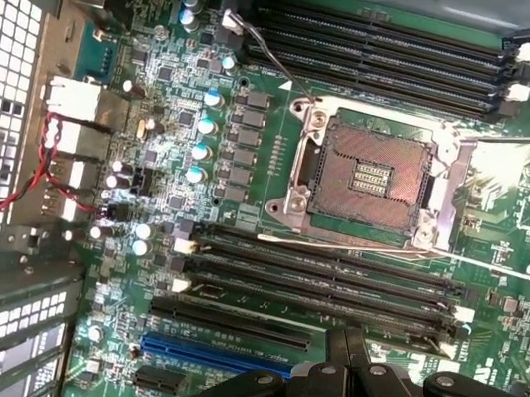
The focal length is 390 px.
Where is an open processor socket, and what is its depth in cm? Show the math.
Location: (365, 177)
Endpoints: (418, 251), (443, 120)
Size in the image = sqrt((443 - 418)^2 + (251 - 120)^2) = 133 px
Physical size ≈ 7.2 cm
Distance from the camera = focal length * physical size / size in the image = 390 * 7.2 / 133 = 21.1 cm
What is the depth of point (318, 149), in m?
0.211
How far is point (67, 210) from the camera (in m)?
0.201
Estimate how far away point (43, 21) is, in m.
0.175
